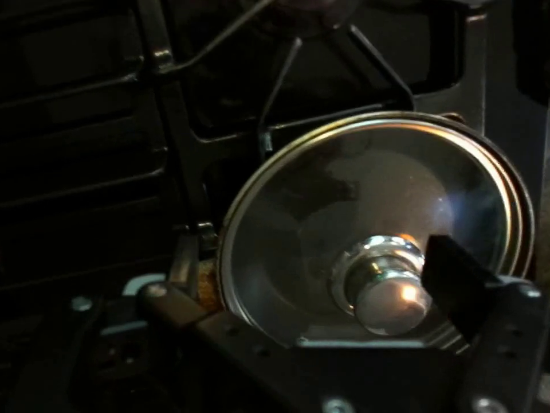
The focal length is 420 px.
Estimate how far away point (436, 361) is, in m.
0.092
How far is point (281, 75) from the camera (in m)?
0.295
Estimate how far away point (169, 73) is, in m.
0.289
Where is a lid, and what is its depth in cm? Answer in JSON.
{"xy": [391, 178], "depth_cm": 25.7}
